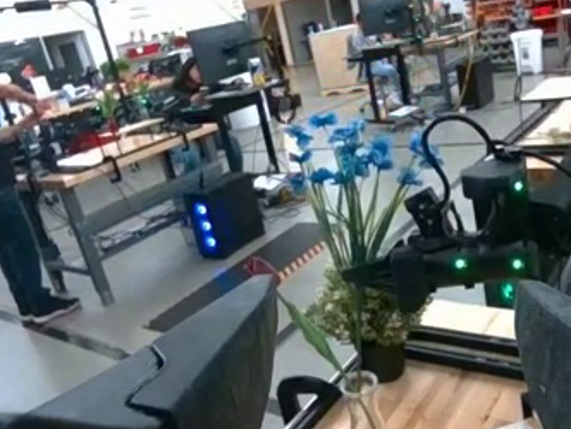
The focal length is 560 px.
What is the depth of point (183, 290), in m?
3.493
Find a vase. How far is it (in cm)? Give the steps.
Location: (382, 355)
Endpoints: (362, 361), (405, 361)
Size in pixels = 405 - 362 = 43 px
True size ~ 7.1 cm
Distance = focal length * true size / size in pixels = 560 * 7.1 / 43 = 92.5 cm
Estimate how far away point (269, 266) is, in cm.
357.5
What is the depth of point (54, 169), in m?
3.491
